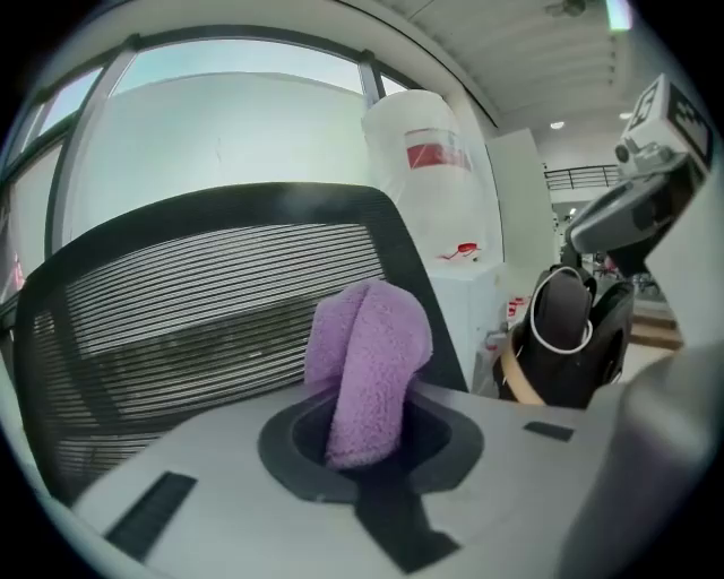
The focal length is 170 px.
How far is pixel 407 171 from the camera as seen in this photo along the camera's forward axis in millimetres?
336

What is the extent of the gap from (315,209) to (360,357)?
0.131 m

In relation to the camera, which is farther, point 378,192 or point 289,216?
point 378,192

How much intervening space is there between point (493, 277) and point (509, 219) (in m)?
1.298

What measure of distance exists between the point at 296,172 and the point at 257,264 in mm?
769

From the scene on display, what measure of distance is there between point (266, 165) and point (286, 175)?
0.328 feet

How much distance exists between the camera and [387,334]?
9.1 cm

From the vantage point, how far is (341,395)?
0.079 m

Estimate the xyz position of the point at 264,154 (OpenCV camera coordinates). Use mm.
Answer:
(-432, -587, 559)

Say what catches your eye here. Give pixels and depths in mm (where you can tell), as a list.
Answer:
- cloth (375, 339): 88 mm
- mesh (191, 307)

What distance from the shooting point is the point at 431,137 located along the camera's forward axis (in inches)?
11.64

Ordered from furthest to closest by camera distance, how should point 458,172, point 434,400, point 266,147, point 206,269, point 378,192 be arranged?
1. point 266,147
2. point 458,172
3. point 378,192
4. point 206,269
5. point 434,400

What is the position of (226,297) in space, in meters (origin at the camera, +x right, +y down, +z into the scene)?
(-0.098, 0.006, 0.102)

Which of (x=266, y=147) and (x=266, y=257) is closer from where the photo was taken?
(x=266, y=257)

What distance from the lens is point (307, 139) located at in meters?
0.645

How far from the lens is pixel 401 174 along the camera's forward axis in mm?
349

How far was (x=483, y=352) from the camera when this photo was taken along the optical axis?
0.326 meters

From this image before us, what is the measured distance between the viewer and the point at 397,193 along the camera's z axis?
14.46 inches
